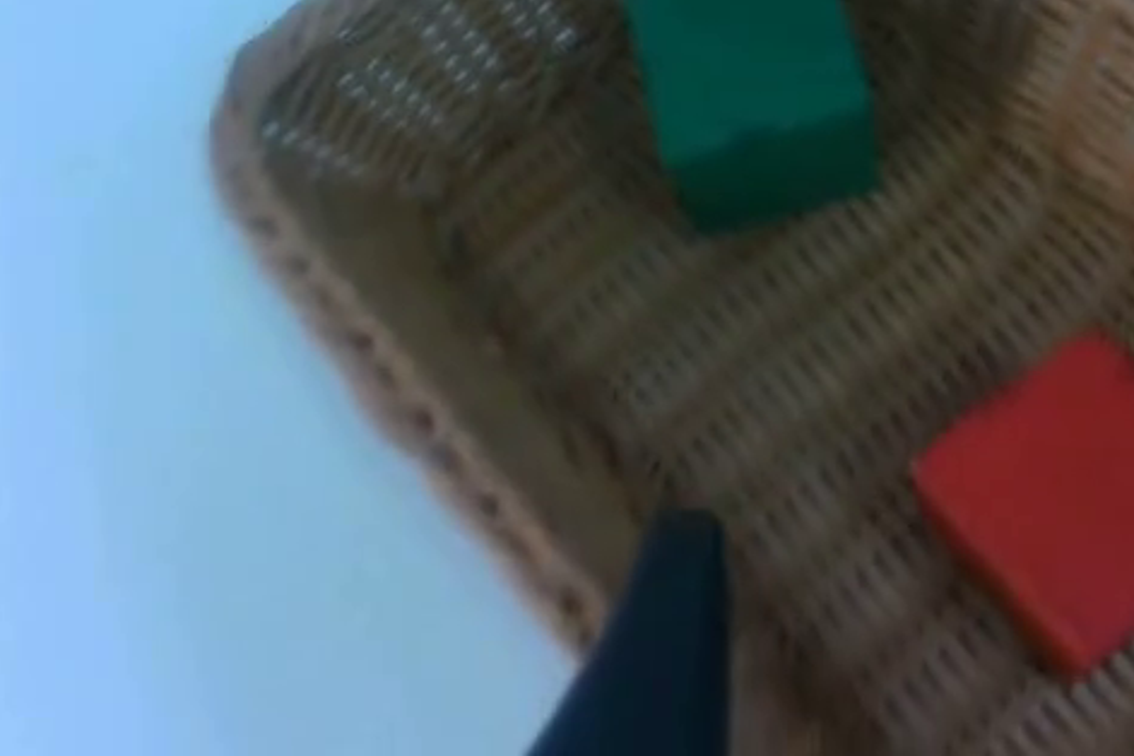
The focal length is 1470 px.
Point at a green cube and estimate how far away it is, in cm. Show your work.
Position in the image: (759, 99)
Edge pixels: (653, 114), (858, 60)
Size in the image = √((858 - 653)² + (114 - 60)²) = 212 px
Physical size ≈ 4.8 cm
Depth = focal length × physical size / size in the image = 1470 × 4.8 / 212 = 33.3 cm
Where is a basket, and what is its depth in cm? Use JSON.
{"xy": [436, 172], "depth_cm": 39.7}
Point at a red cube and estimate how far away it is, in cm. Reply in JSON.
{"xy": [1079, 489], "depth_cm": 28.9}
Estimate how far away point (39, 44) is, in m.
0.46
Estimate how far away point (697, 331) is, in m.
0.37
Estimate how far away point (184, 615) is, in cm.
37.6
